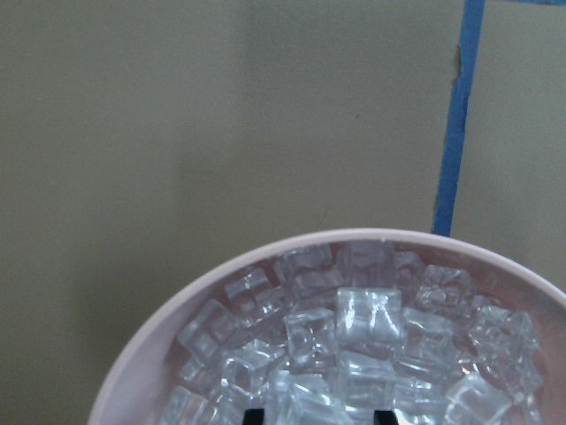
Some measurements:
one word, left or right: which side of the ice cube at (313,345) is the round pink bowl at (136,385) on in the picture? Left
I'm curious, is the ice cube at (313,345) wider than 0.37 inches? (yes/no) Yes
